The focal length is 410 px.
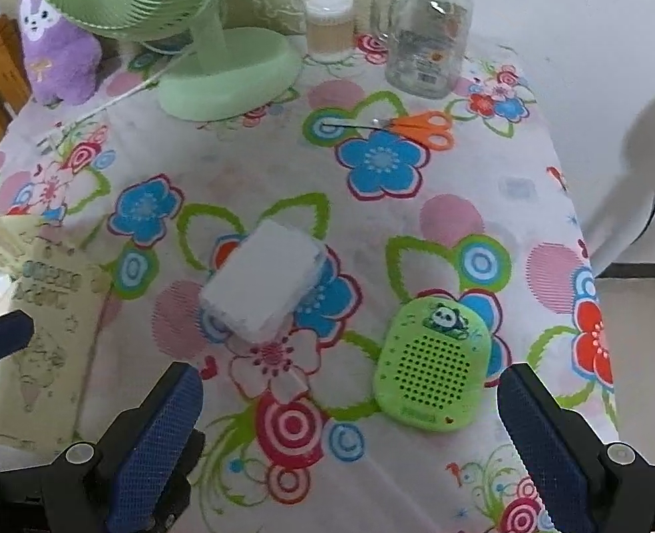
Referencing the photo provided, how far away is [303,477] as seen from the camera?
9.38 inches

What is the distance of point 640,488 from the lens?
0.053 meters

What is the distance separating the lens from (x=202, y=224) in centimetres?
33.7

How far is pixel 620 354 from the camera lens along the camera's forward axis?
0.954 m

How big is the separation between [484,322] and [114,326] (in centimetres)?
28.3

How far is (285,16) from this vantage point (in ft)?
1.517

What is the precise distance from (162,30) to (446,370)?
360 millimetres

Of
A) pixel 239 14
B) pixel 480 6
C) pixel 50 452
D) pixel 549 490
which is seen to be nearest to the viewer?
pixel 549 490

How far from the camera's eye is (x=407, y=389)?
0.254m

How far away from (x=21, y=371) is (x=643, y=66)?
81.1 centimetres

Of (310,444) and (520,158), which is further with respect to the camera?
(520,158)

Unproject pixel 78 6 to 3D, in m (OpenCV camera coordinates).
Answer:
(-0.213, -0.215, 0.245)

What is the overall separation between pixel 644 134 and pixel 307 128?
62.3 centimetres

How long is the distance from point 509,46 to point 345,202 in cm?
36.1

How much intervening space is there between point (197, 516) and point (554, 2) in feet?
2.157

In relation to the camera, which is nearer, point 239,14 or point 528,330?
point 528,330

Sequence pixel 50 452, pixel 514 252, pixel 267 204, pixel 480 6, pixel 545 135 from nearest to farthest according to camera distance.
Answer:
pixel 50 452, pixel 514 252, pixel 267 204, pixel 545 135, pixel 480 6

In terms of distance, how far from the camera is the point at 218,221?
1.107 ft

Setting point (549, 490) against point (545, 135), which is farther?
point (545, 135)

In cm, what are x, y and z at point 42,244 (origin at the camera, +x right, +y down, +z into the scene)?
(-19.1, -1.4, 22.6)

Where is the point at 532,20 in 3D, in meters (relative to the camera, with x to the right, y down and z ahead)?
(0.270, -0.327, 0.424)

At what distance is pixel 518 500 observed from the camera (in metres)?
0.217

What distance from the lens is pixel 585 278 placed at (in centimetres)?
29.1
